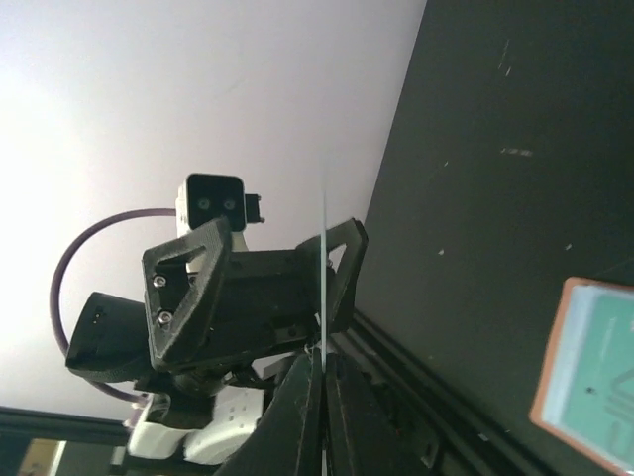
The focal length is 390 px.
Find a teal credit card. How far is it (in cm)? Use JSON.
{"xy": [588, 404], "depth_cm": 23.1}
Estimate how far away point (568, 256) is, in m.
0.279
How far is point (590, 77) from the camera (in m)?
0.299
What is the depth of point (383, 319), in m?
0.517
